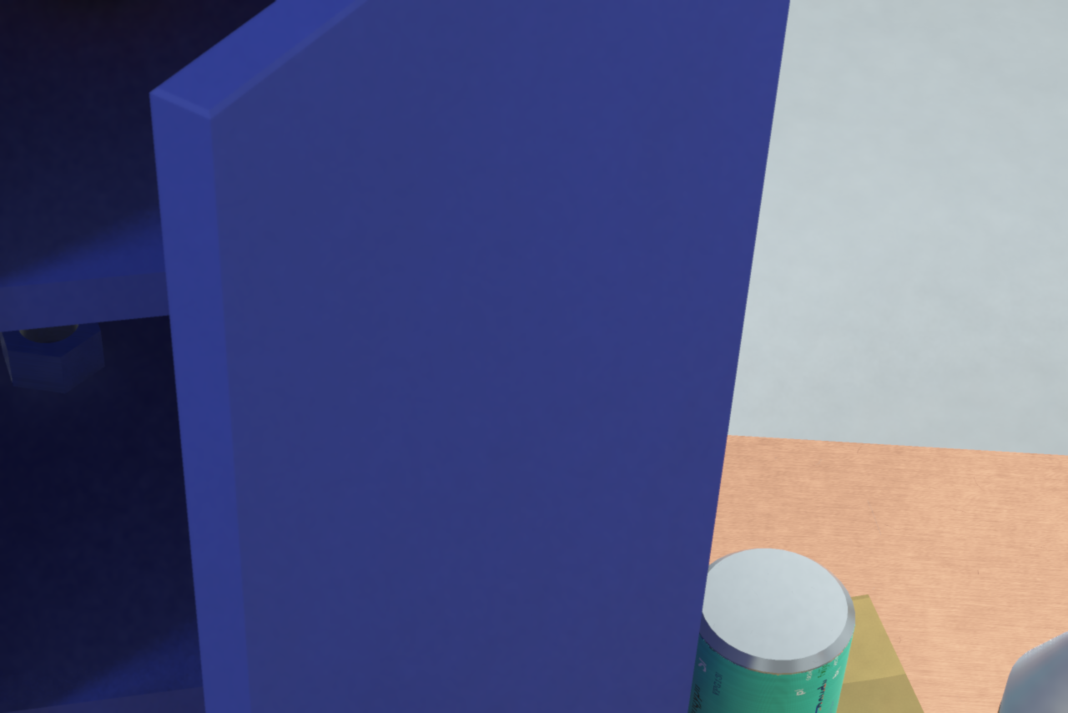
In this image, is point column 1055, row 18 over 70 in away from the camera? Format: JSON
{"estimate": true}
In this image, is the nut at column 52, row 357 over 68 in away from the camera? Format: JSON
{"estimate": false}
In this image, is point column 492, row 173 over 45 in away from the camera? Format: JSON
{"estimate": false}
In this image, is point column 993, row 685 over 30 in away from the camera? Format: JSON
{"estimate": true}
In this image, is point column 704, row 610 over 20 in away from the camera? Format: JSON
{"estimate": true}
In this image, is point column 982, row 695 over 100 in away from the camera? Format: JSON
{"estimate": false}
